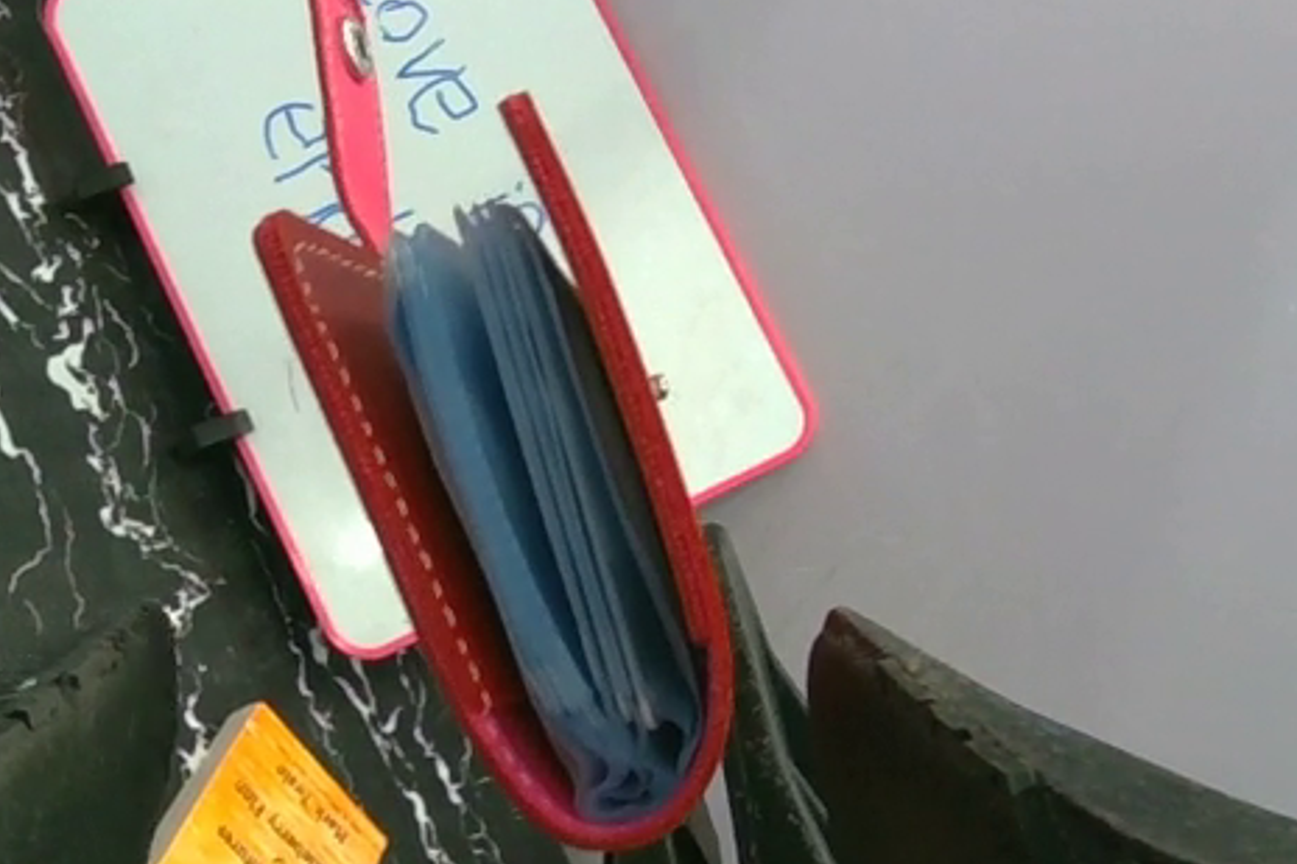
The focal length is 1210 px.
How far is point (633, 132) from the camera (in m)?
0.698
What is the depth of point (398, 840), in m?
0.668
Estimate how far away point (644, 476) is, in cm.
11.6
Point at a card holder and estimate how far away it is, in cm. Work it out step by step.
Pixel: (473, 364)
Edge pixels: (419, 231), (669, 826)
Size in pixels = sqrt((669 - 419)^2 + (826 - 231)^2) = 645 px
True size ≈ 6.5 cm
Depth = focal length * true size / size in pixels = 1210 * 6.5 / 645 = 12.2 cm
